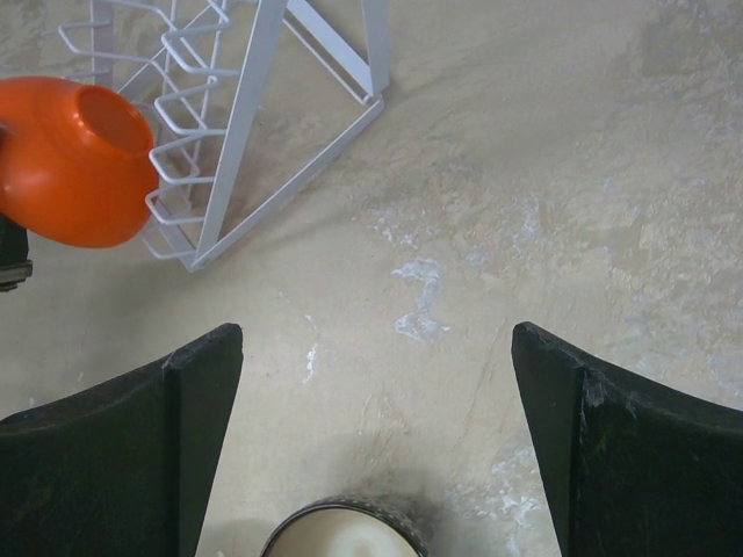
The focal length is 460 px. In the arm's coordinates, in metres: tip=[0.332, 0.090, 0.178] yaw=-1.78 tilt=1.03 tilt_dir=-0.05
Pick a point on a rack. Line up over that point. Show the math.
Rack: at (362, 76)
Going straight down, the gripper lands at: (439, 335)
Gap right in the image ≈ -0.051 m
Gap up in the image ≈ 0.189 m
Image right, in the arm's axes = (cos(yaw), sin(yaw)) = (cos(-1.78), sin(-1.78)) = (-0.208, -0.978)
Image up, in the arm's axes = (-sin(yaw), cos(yaw)) = (0.978, -0.208)
Move = gap right * image right + gap up * image up = -0.051 * (-0.208, -0.978) + 0.189 * (0.978, -0.208) = (0.195, 0.011) m
Goal = tip + move = (0.332, 0.090) + (0.195, 0.011) = (0.527, 0.101) m
Distance to move = sqrt(0.195^2 + 0.011^2) = 0.195 m
Lined up to begin with (within 0.02 m)? 0.195 >= 0.02, so no
